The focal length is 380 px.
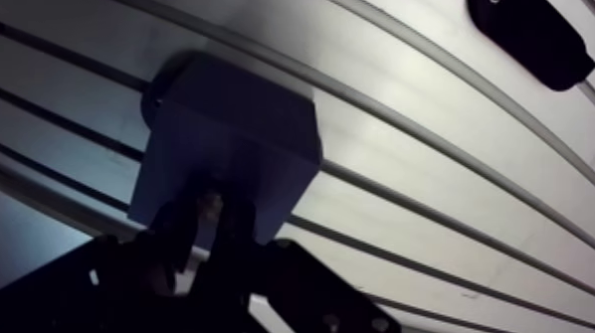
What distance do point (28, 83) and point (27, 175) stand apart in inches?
3.27

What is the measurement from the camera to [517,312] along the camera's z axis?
1.154 ft

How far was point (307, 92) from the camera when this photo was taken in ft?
0.745

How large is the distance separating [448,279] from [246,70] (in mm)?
252

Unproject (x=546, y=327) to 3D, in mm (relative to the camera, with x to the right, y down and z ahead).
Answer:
(320, 202, 377)

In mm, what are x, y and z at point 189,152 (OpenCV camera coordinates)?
(-47, -6, 162)

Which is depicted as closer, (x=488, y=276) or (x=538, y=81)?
(x=538, y=81)

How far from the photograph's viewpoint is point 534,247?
29.9 cm

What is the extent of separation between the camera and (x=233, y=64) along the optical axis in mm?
216

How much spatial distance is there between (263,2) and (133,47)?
0.271 ft

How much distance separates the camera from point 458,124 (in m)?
0.238

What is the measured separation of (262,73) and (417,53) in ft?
0.307

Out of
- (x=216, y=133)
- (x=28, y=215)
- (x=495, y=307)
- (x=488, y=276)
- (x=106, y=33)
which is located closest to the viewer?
(x=216, y=133)

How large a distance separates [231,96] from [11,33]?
0.179 m

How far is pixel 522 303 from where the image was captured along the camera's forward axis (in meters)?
0.350

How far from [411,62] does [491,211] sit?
5.63 inches

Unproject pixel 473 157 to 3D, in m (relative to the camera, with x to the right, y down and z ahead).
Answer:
(0.128, -0.007, 0.258)

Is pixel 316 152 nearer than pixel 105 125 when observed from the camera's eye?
Yes

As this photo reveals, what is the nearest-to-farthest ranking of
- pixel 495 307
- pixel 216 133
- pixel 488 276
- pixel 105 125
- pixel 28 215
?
pixel 216 133 < pixel 105 125 < pixel 28 215 < pixel 488 276 < pixel 495 307

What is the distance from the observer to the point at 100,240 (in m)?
0.121

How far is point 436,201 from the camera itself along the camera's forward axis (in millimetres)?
269

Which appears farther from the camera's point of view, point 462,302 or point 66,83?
point 462,302

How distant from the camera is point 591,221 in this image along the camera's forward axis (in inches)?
11.31
